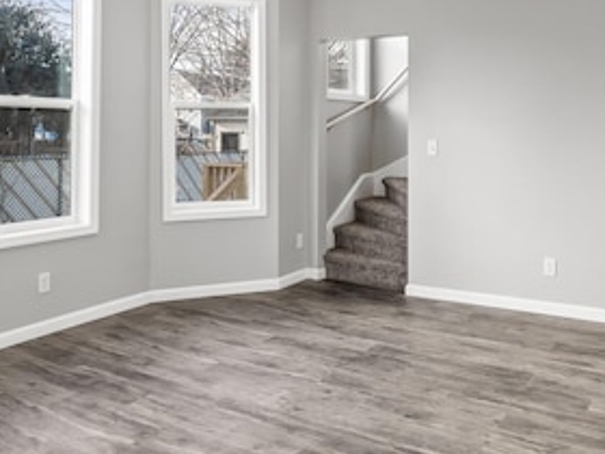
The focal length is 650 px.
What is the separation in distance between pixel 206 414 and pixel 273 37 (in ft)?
10.0

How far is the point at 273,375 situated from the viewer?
11.9 feet

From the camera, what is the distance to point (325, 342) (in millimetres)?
4138

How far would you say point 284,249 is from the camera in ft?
17.9

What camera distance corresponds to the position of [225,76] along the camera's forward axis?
5.13 metres

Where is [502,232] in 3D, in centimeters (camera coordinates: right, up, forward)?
(145, -3, 465)

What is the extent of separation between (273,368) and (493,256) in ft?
6.32

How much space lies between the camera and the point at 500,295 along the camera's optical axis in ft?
15.5

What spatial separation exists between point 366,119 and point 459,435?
4210 mm

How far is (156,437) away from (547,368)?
2.06 metres

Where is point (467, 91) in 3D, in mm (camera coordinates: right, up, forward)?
(1235, 1010, 4681)

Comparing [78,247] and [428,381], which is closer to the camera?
[428,381]

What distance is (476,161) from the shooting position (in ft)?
15.4

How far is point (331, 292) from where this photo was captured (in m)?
5.31

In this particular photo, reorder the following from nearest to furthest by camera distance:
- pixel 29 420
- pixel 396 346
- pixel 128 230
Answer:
pixel 29 420, pixel 396 346, pixel 128 230

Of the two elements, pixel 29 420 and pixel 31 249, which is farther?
pixel 31 249

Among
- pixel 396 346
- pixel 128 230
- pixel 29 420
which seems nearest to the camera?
pixel 29 420

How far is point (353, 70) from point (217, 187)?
234cm

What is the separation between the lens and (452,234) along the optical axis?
488 cm

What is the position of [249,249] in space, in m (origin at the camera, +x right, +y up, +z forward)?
(-0.41, -0.16, 5.31)

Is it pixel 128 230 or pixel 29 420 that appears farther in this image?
pixel 128 230

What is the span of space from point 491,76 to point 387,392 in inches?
96.6

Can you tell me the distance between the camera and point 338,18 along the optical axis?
17.2 ft
